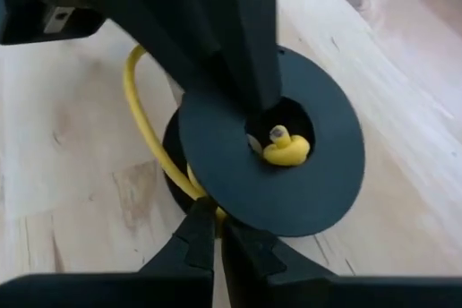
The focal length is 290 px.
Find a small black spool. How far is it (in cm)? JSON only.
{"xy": [291, 201], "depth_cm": 9.1}
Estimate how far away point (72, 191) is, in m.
0.133
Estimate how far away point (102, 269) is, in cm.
11.6
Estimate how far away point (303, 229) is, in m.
0.089
